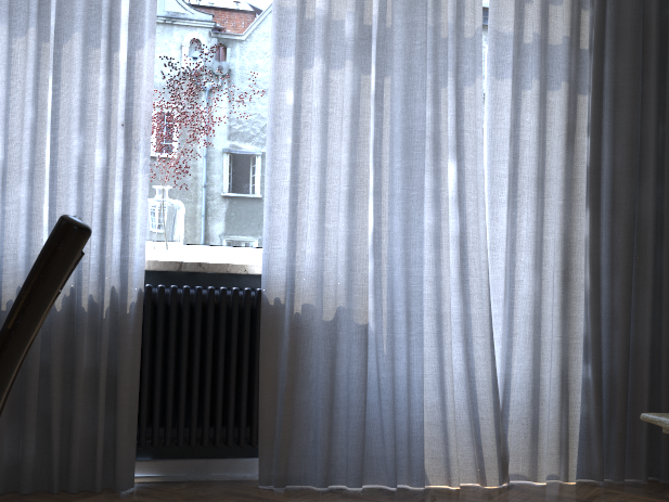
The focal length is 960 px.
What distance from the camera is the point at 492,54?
3886 mm

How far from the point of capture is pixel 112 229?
3.40 m

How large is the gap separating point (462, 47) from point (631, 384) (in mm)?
1557

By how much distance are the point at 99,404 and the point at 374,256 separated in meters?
1.15

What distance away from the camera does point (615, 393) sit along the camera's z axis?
3.98m

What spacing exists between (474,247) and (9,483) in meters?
1.92

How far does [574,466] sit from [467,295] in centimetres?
84

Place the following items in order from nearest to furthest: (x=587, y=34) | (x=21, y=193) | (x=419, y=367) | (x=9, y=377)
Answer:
1. (x=9, y=377)
2. (x=21, y=193)
3. (x=419, y=367)
4. (x=587, y=34)

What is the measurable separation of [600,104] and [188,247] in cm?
178

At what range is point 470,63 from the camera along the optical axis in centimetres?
380

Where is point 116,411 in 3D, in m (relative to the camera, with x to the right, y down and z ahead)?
(-0.78, 0.57, 3.40)

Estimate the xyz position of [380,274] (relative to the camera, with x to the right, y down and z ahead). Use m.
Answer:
(0.17, 0.09, 3.67)

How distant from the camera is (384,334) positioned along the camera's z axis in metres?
3.66

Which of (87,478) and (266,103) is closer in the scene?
(87,478)

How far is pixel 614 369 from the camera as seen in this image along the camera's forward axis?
3994mm

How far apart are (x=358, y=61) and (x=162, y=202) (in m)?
0.92

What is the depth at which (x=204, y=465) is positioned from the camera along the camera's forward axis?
3.68m

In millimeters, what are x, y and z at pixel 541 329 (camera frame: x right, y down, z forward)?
(831, 314, 3868)

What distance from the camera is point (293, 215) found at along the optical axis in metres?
3.59

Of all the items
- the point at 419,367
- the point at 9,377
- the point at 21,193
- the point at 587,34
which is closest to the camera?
the point at 9,377

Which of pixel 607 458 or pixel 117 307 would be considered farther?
pixel 607 458

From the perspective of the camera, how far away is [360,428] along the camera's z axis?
3.62m

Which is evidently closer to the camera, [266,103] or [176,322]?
[176,322]
